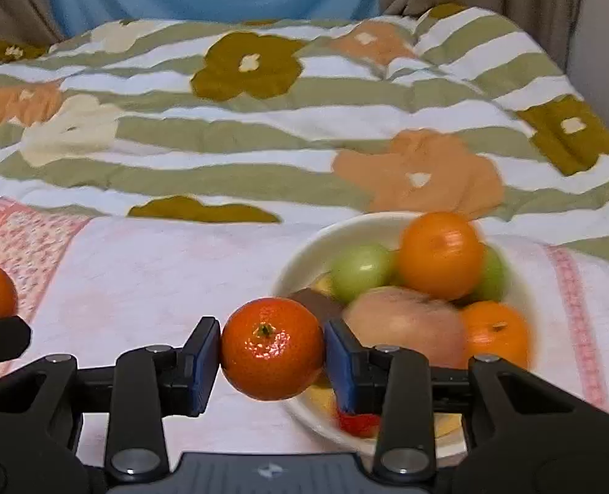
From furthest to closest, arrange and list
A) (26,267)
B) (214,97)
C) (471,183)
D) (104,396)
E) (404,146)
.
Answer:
1. (214,97)
2. (404,146)
3. (471,183)
4. (26,267)
5. (104,396)

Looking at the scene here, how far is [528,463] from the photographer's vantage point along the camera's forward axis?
5.4cm

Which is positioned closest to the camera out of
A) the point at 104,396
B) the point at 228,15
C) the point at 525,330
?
the point at 104,396

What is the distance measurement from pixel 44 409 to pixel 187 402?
0.036 meters

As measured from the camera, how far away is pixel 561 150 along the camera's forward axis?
0.741m

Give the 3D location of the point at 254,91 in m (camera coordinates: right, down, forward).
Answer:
(-0.096, -0.307, 0.868)

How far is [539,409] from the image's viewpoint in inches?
3.00

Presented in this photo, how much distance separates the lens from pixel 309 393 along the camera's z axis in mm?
287

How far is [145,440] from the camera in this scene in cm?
6.2

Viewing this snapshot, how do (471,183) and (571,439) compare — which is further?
(471,183)

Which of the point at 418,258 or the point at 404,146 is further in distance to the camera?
the point at 404,146

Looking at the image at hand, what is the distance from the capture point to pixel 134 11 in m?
1.346

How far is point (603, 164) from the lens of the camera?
2.169ft

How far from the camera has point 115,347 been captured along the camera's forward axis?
322 mm

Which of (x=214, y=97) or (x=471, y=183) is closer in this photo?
(x=471, y=183)

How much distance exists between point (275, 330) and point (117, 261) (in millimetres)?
292

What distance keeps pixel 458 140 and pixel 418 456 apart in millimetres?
762

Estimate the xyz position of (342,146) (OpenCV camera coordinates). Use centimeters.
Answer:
(6.6, -17.1, 77.4)

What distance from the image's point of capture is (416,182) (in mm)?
700

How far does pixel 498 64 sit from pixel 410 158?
1.337 feet

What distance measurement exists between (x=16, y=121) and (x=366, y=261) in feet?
3.114

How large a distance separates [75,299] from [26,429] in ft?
1.094

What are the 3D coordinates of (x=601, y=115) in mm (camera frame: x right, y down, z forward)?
(850, -355, 1064)
